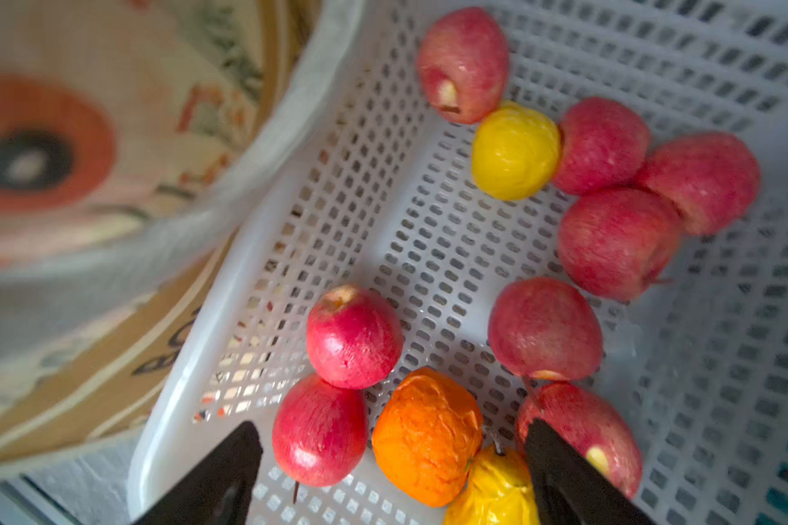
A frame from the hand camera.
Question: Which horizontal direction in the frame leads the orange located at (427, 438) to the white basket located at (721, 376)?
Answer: right

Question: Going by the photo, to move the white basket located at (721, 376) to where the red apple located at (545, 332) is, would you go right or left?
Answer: left

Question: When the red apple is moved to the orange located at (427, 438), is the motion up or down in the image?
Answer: down

